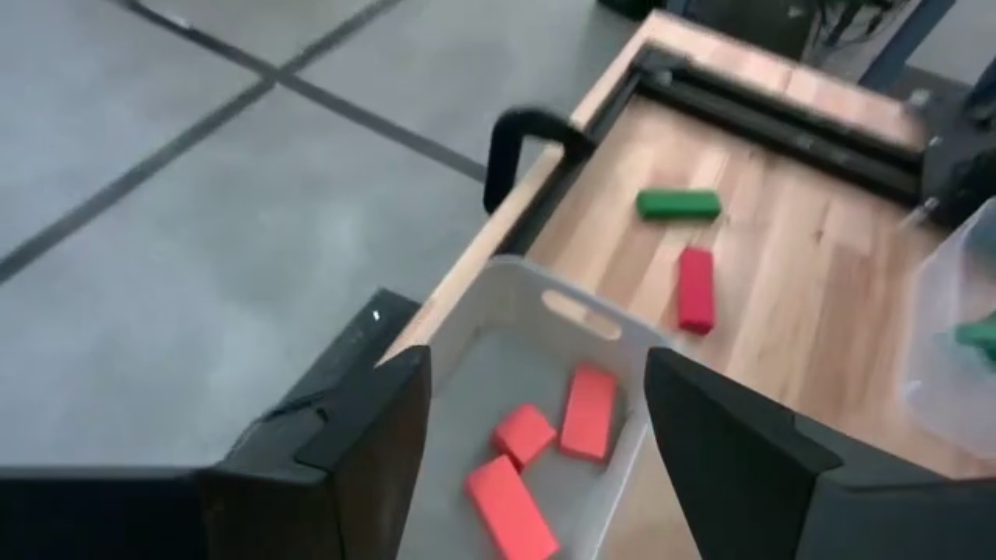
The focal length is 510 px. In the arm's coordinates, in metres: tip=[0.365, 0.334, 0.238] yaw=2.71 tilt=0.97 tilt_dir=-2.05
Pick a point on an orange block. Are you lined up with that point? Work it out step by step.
Orange block: pixel (593, 383)
Spot straight below the gripper: (496, 536)
Error right in the picture ~ 0.069 m
Error up in the picture ~ 0.101 m
Picture right, in the arm's axes = (cos(yaw), sin(yaw)) = (cos(2.71), sin(2.71)) = (-0.908, 0.418)
Picture up, in the arm's axes = (-sin(yaw), cos(yaw)) = (-0.418, -0.908)
Move = error right * picture right + error up * picture up = 0.069 * (-0.908, 0.418) + 0.101 * (-0.418, -0.908) = (-0.105, -0.063) m
Target = tip + move = (0.365, 0.334) + (-0.105, -0.063) = (0.260, 0.271) m
Distance to move = sqrt((-0.105)**2 + (-0.063)**2) = 0.122 m
Lined up (within 0.02 m)? 0.122 >= 0.02, so no
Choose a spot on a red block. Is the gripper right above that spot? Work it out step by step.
Red block: pixel (520, 531)
Spot straight below the gripper: (496, 536)
Error right in the picture ~ 0.014 m
Error up in the picture ~ 0.003 m
Picture right, in the arm's axes = (cos(yaw), sin(yaw)) = (cos(2.71), sin(2.71)) = (-0.908, 0.418)
Picture up, in the arm's axes = (-sin(yaw), cos(yaw)) = (-0.418, -0.908)
Move = error right * picture right + error up * picture up = 0.014 * (-0.908, 0.418) + 0.003 * (-0.418, -0.908) = (-0.014, 0.003) m
Target = tip + move = (0.365, 0.334) + (-0.014, 0.003) = (0.351, 0.337) m
Distance to move = sqrt((-0.014)**2 + 0.003**2) = 0.014 m
Lined up (within 0.02 m)? 0.014 < 0.02, so yes
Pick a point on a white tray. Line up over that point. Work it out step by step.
White tray: pixel (509, 347)
Spot straight below the gripper: (496, 536)
Error right in the picture ~ 0.011 m
Error up in the picture ~ 0.132 m
Picture right, in the arm's axes = (cos(yaw), sin(yaw)) = (cos(2.71), sin(2.71)) = (-0.908, 0.418)
Picture up, in the arm's axes = (-sin(yaw), cos(yaw)) = (-0.418, -0.908)
Move = error right * picture right + error up * picture up = 0.011 * (-0.908, 0.418) + 0.132 * (-0.418, -0.908) = (-0.065, -0.115) m
Target = tip + move = (0.365, 0.334) + (-0.065, -0.115) = (0.300, 0.219) m
Distance to move = sqrt((-0.065)**2 + (-0.115)**2) = 0.132 m
Already lined up (within 0.02 m)? 0.132 >= 0.02, so no
